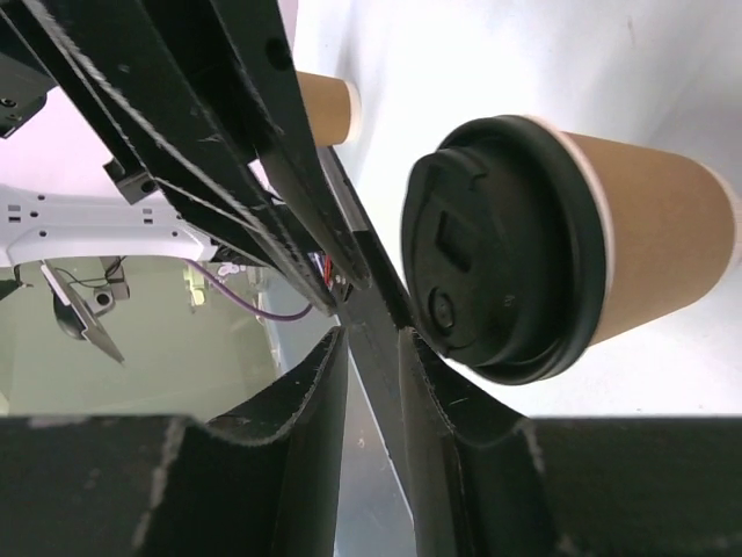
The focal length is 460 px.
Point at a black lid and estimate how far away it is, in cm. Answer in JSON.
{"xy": [503, 255], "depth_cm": 12.9}
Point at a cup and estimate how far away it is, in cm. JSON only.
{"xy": [550, 240], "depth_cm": 12.3}
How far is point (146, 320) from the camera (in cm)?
173.0
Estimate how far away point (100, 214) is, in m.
0.427
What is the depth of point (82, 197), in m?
0.424
